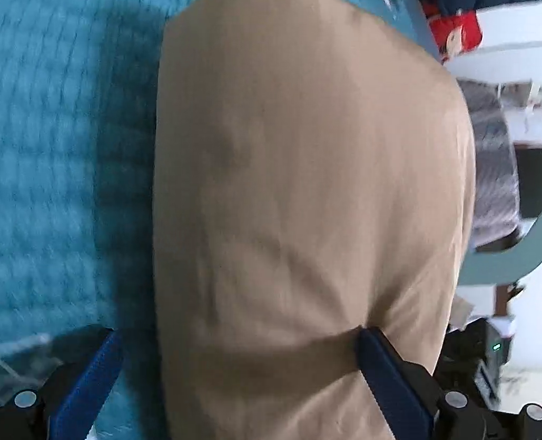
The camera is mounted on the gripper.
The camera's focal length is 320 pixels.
At what distance from the camera does point x=38, y=321 appear, in meters? Format: JSON -> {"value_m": 0.086}
So how far away from us is point x=258, y=42 in this picture, in meters? Format: JSON -> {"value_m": 0.090}
distance from camera to point x=377, y=375, in meters? Format: JSON -> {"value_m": 0.096}
How much distance lies between point x=88, y=201 and point x=299, y=257, point to point, in meters? Format: JSON -> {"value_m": 0.080}
Determine whether point x=38, y=168 or point x=110, y=8 is closer to the camera. Format: JSON -> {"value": "point x=38, y=168"}
how far away is point x=88, y=201 from the camera in this shot
Give it in meters. Format: JSON -> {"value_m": 0.108}
